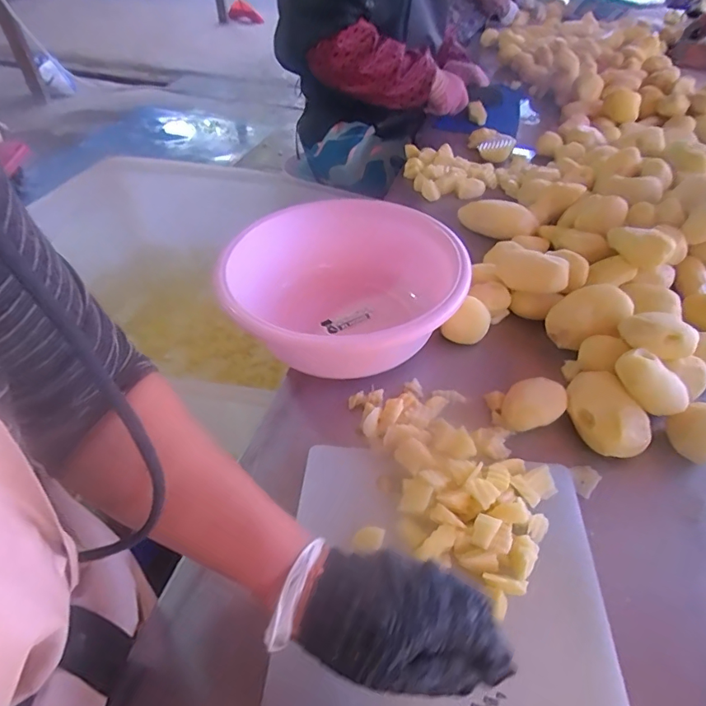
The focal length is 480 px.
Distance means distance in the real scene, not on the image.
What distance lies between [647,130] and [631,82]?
0.992 ft

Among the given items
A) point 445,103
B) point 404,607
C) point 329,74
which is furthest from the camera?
point 445,103

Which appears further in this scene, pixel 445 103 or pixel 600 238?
pixel 445 103

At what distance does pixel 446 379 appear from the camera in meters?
0.550

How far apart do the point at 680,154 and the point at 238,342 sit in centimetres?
97.3

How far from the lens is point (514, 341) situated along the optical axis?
24.08 inches

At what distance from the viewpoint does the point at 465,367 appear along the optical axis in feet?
1.872

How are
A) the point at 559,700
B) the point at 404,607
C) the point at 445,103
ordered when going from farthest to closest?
the point at 445,103 → the point at 559,700 → the point at 404,607

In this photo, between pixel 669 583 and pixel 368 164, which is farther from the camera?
pixel 368 164

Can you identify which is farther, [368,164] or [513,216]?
[368,164]

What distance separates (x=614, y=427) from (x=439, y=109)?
0.899 m

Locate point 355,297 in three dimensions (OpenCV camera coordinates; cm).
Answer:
(0.4, -7.9, 69.0)

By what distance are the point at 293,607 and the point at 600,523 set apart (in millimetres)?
305

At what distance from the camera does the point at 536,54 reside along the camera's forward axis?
141.2 centimetres

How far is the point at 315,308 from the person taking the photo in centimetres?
71.8

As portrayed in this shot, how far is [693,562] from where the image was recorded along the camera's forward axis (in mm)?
396

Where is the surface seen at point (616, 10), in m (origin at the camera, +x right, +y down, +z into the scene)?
(0.911, -1.182, 1.643)

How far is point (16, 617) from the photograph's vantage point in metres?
0.163

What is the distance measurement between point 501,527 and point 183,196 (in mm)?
1307

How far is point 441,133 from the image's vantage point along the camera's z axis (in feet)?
3.522

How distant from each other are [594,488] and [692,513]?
85mm

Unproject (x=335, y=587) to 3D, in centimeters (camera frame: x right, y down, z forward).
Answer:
(-1.0, 13.1, 26.5)

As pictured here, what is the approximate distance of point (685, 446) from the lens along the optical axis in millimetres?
463
